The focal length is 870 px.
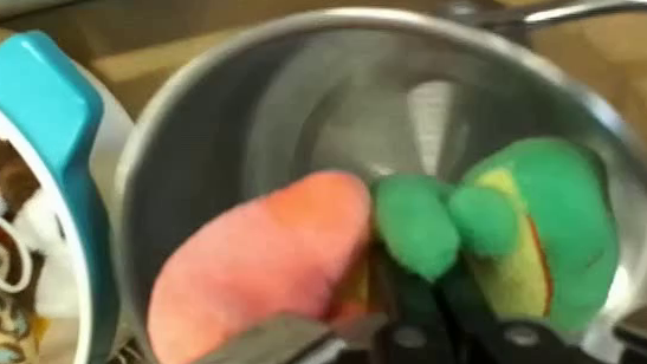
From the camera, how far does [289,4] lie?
0.25 meters

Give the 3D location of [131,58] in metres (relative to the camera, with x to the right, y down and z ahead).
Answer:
(-0.060, -0.039, 0.270)

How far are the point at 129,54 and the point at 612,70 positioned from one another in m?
0.14

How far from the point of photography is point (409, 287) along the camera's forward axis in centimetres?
14.7

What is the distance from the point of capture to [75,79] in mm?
218

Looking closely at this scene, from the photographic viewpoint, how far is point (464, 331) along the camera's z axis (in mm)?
132

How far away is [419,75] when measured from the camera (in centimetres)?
19.9

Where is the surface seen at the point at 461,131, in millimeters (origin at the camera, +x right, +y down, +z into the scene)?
(32, -12, 202)

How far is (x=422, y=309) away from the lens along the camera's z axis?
0.14 m

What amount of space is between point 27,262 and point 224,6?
0.09 m

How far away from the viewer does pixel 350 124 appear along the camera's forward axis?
8.28 inches

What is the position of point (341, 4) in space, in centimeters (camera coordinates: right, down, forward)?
(0.5, -5.0, 24.6)

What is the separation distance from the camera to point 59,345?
0.856 feet

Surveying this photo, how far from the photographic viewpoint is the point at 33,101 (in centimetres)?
21.5

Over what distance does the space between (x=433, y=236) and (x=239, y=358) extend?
53mm
